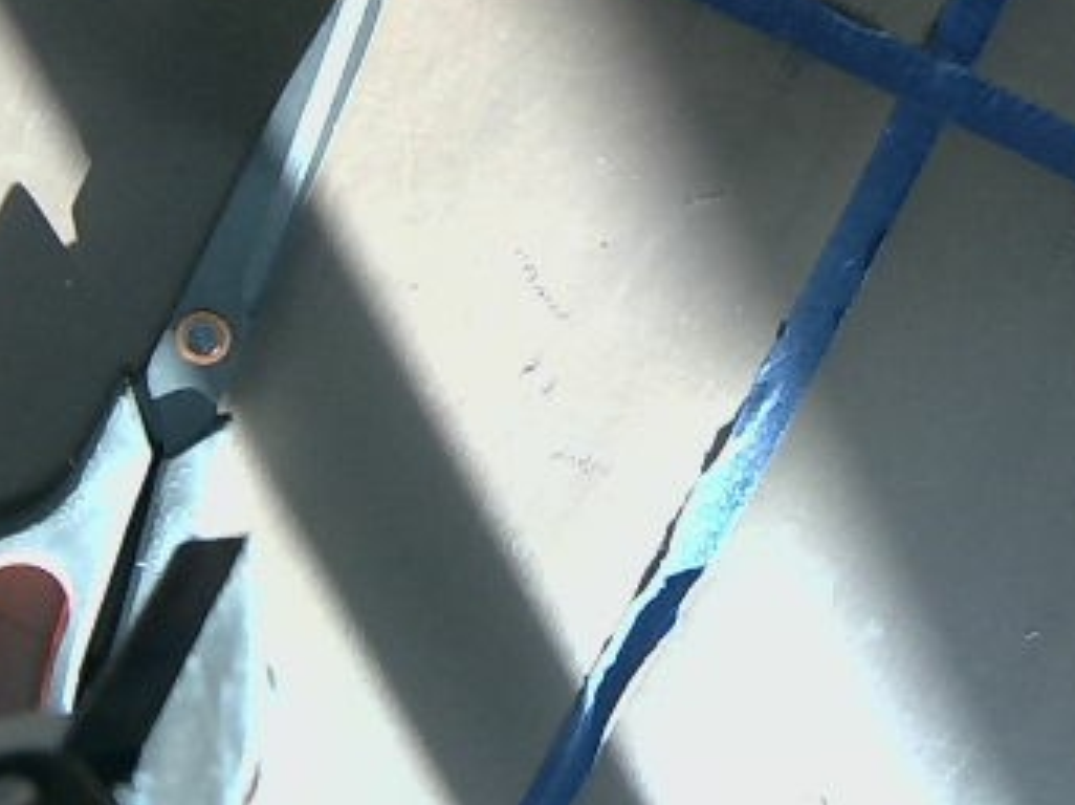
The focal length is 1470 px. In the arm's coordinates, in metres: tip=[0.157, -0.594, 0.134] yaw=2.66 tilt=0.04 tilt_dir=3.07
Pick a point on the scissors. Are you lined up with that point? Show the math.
Scissors: pixel (36, 605)
Going straight down, the gripper lands at: (644, 268)
Gap right in the picture ≈ -0.123 m
Gap up in the picture ≈ -0.065 m
Picture right, in the arm's axes = (cos(yaw), sin(yaw)) = (cos(2.66), sin(2.66)) = (-0.886, 0.463)
Picture up, in the arm's axes = (-sin(yaw), cos(yaw)) = (-0.463, -0.886)
Move = gap right × picture right + gap up × picture up = -0.123 × (-0.886, 0.463) + (-0.065) × (-0.463, -0.886) = (0.139, 0.001) m
Goal = tip + move = (0.157, -0.594) + (0.139, 0.001) = (0.296, -0.593) m
Length of the move = √(0.139² + 0.001²) = 0.139 m
Lined up (within 0.02 m)? 0.139 ≥ 0.02, so no
